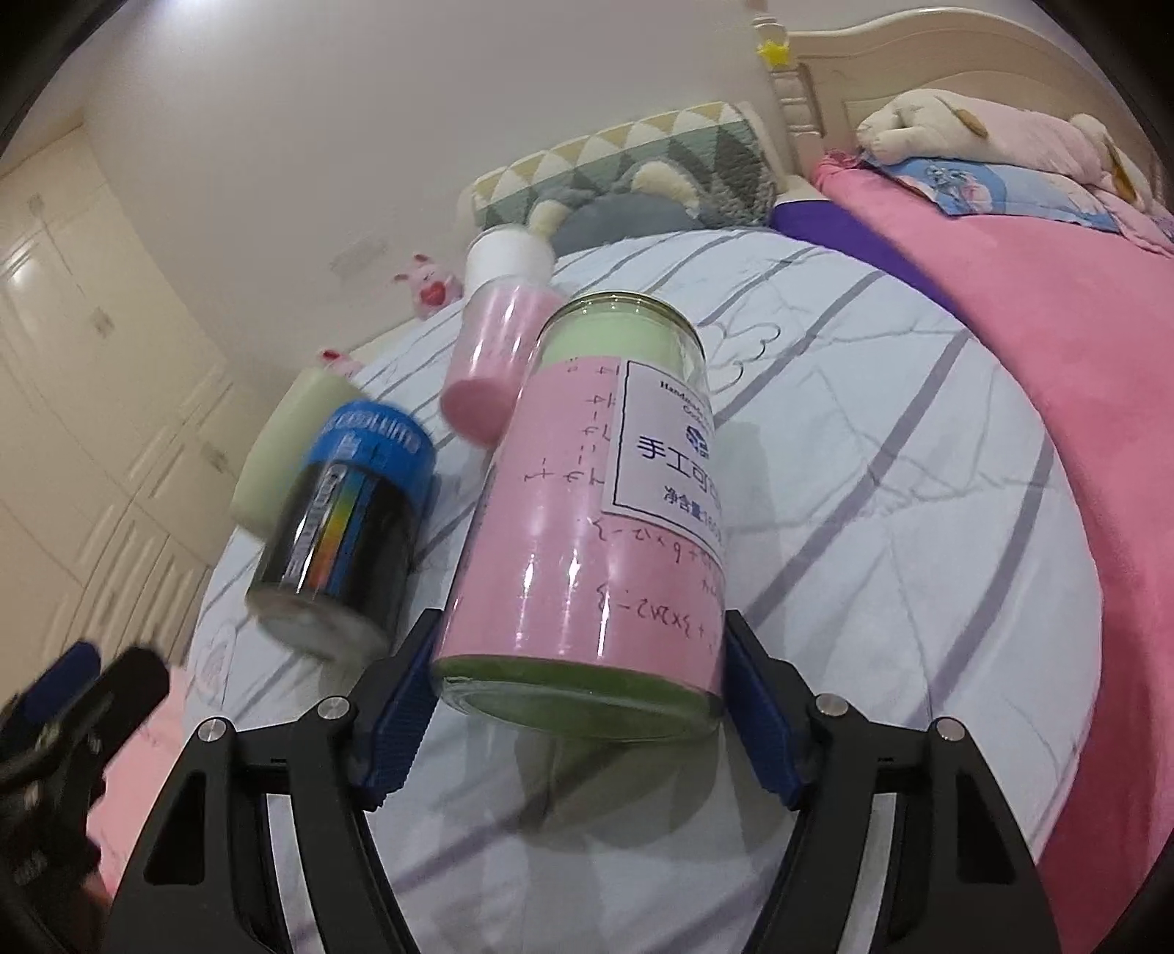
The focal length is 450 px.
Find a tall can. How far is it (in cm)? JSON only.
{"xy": [585, 607], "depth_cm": 7.6}
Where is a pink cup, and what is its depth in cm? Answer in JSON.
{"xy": [503, 319], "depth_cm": 19.2}
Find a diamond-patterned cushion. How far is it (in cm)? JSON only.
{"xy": [711, 140], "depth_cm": 68.0}
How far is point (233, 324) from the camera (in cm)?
136.1
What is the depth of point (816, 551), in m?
0.124
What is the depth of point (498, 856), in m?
0.101
